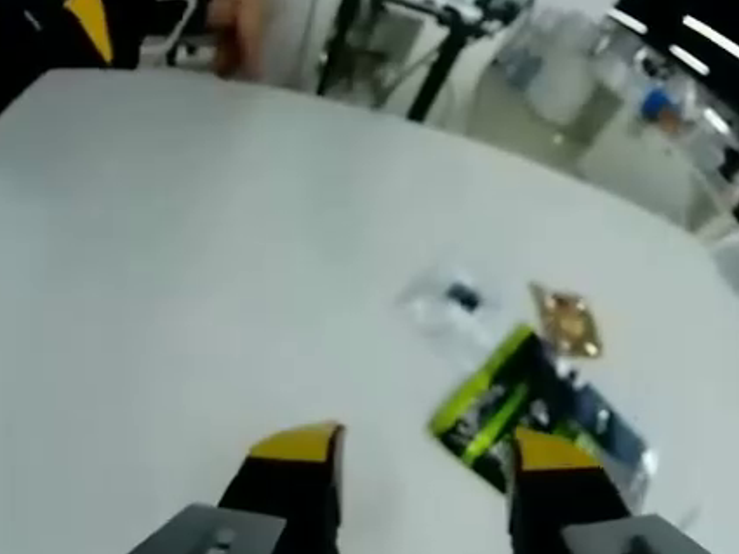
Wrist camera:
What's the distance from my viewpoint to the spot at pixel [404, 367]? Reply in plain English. About 19.5 centimetres.
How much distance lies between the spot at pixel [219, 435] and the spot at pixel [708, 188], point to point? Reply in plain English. Just about 246.0 centimetres.
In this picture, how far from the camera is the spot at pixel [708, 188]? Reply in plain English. Approximately 143.0 centimetres.
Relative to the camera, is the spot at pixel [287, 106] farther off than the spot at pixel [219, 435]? Yes.
